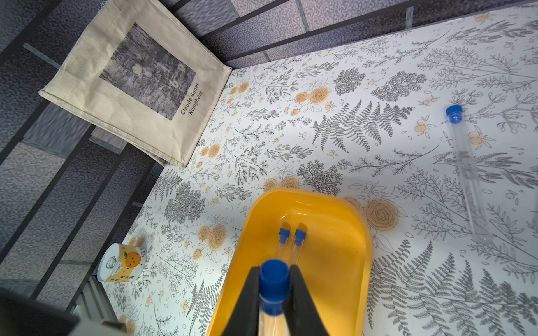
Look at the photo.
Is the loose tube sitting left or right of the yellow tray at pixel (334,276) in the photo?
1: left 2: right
2
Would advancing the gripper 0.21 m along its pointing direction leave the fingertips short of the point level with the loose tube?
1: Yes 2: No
2
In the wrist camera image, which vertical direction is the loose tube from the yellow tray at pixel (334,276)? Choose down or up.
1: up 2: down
1
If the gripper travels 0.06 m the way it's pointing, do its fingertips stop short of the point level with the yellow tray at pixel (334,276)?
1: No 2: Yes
2
